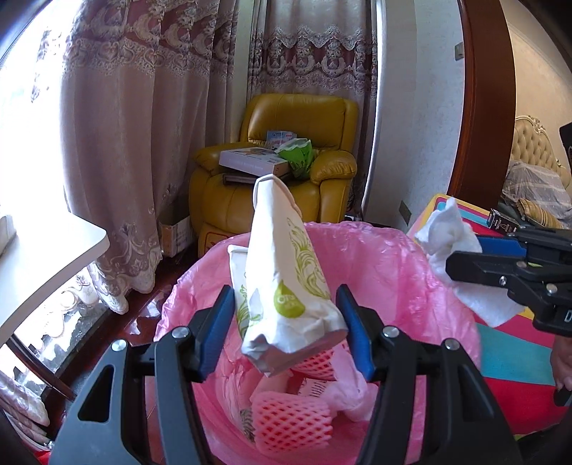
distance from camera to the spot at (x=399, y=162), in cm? 143.1cm
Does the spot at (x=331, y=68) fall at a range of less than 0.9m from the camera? no
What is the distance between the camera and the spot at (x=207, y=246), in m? 1.133m
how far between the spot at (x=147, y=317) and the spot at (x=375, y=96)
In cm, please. 206.1cm
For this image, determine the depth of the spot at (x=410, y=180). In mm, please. 1336mm
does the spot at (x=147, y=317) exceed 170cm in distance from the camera no
